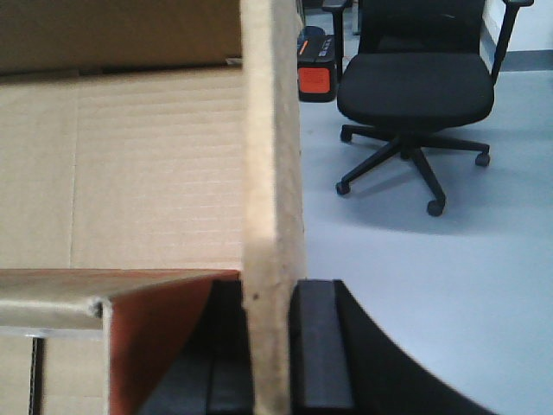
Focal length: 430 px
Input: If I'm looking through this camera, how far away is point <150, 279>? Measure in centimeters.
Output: 19.5 centimeters
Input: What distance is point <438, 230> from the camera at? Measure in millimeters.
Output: 1503 millimeters
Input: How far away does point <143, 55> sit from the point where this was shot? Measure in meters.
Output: 0.287 meters
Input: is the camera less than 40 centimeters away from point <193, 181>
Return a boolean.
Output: True
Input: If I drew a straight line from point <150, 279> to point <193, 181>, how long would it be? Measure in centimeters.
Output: 10.5 centimeters
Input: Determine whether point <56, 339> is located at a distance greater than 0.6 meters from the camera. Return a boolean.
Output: False
